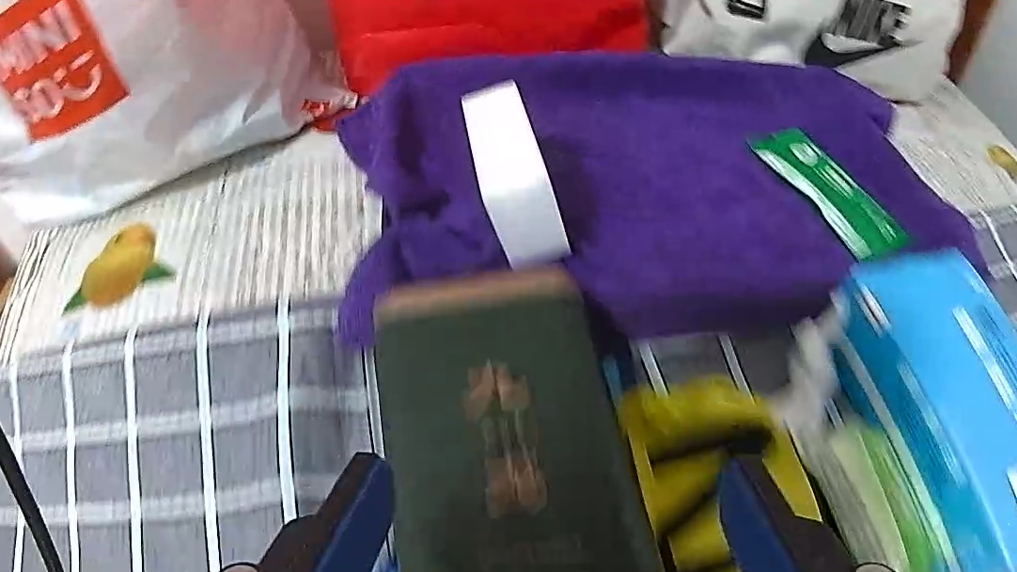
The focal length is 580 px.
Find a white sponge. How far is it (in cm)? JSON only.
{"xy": [514, 173], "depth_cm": 24.6}
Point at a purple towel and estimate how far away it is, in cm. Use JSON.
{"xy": [661, 188], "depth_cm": 33.9}
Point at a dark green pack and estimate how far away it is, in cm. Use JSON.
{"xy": [510, 460], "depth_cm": 17.6}
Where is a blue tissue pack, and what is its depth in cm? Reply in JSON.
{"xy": [962, 404], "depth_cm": 20.1}
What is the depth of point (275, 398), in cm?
23.2
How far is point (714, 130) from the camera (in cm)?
37.7
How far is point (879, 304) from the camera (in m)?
0.23
